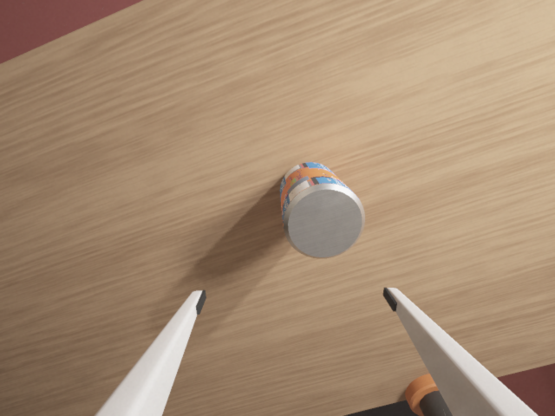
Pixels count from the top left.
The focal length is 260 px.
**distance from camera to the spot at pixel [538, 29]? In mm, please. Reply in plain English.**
The spot at pixel [538, 29] sits about 273 millimeters away.

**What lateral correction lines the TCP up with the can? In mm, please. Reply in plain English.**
27 millimeters right, approximately.

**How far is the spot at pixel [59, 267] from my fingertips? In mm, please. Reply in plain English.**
Estimated at 386 millimeters.

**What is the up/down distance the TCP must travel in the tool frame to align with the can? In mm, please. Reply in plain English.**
About 20 millimeters up.

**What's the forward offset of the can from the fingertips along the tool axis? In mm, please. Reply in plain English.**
Around 85 millimeters forward.

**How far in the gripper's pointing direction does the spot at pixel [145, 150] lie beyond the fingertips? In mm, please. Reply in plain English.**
Still 191 millimeters.

